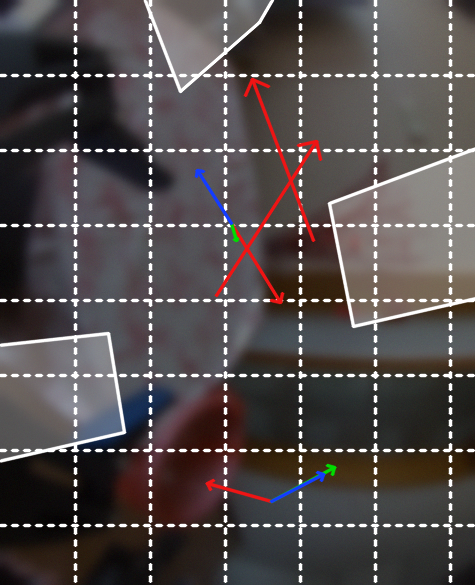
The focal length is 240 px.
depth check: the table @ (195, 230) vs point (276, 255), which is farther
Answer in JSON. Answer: {"answer": "point (276, 255)"}
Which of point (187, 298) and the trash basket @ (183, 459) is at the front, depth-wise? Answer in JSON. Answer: {"answer": "point (187, 298)"}
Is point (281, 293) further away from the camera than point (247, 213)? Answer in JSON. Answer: {"answer": true}
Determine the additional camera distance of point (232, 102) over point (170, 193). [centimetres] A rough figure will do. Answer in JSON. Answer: {"answer_cm": 11}
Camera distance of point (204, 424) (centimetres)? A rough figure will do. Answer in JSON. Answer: {"answer_cm": 46}
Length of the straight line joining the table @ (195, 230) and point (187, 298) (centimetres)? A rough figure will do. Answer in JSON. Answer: {"answer_cm": 10}
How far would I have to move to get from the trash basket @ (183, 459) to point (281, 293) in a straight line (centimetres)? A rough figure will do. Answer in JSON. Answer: {"answer_cm": 69}
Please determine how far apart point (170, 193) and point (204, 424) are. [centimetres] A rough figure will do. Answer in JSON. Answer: {"answer_cm": 45}
